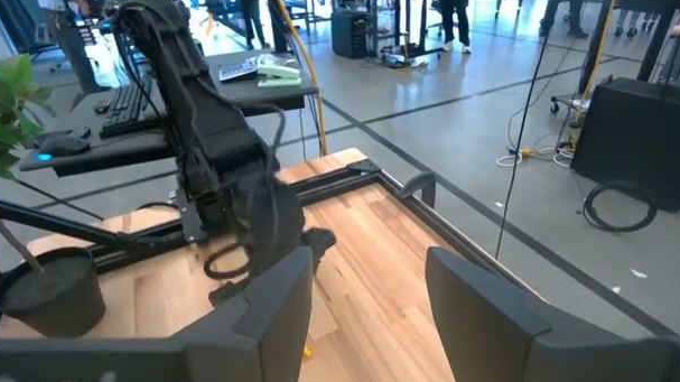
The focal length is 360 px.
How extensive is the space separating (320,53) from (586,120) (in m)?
4.104

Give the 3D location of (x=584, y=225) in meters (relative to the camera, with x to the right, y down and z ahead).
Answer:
(1.310, 0.186, 1.928)

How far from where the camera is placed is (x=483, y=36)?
17.948 ft

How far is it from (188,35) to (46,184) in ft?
9.866

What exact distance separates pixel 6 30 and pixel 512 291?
6.187 metres

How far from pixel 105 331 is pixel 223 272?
188 millimetres

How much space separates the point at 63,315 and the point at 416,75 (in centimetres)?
429.3

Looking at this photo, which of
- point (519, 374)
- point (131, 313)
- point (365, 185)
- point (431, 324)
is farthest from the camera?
point (365, 185)

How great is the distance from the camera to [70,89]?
3.702m

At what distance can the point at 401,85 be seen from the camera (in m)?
4.036

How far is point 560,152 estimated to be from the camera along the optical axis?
254.6cm

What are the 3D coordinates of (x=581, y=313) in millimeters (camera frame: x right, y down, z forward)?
(1006, 507, 1486)

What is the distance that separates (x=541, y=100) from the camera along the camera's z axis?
3.413 meters

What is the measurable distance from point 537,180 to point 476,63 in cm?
273.0

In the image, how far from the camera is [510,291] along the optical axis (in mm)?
74

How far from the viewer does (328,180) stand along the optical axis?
83.3cm

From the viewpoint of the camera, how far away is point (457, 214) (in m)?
2.084

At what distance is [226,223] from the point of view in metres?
0.713

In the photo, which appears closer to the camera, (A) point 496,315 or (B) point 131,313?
(A) point 496,315

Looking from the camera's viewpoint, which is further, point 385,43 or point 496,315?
point 385,43

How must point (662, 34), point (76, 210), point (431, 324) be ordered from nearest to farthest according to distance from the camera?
1. point (431, 324)
2. point (76, 210)
3. point (662, 34)

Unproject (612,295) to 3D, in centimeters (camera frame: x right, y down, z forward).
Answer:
(118.0, 45.1, 155.0)

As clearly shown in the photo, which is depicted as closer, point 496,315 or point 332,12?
point 496,315
